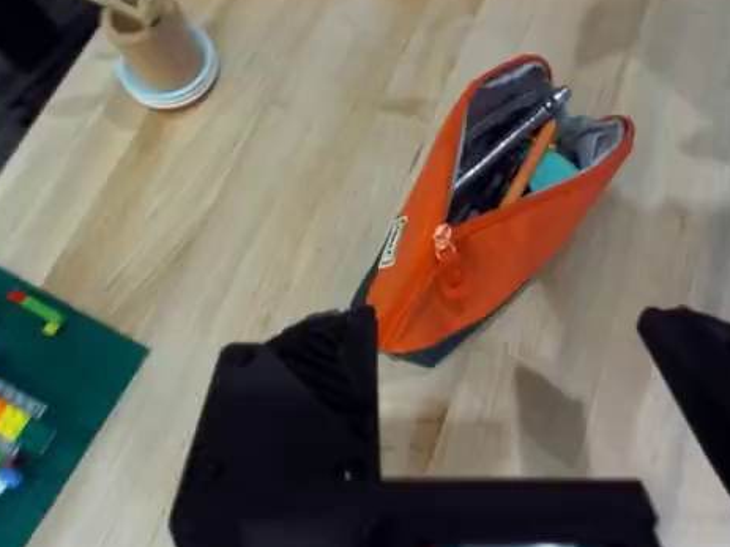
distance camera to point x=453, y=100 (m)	0.481
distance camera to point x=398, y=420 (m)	0.397
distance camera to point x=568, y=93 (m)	0.410
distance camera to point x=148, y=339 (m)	0.427
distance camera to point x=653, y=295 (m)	0.416
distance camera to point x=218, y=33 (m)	0.517
